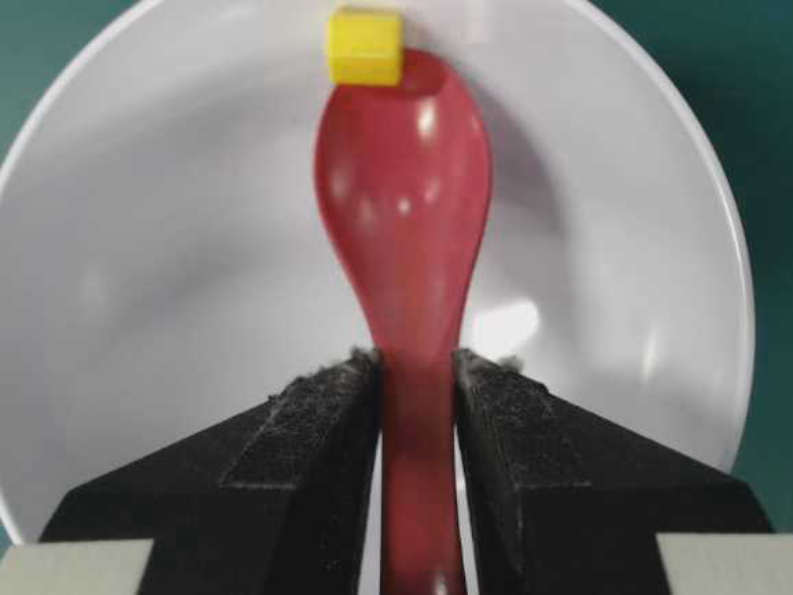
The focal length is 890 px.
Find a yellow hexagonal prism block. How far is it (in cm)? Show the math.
Pixel: (365, 47)
Endpoints: (325, 46), (404, 46)
Size in the image = 404 - 325 = 79 px
Physical size ≈ 1.6 cm
Depth = focal length · physical size / size in the image = 890 · 1.6 / 79 = 18.0 cm
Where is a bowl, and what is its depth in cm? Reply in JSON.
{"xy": [165, 276], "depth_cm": 21.2}
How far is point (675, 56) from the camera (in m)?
0.23
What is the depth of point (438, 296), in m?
0.18
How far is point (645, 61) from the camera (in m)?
0.17
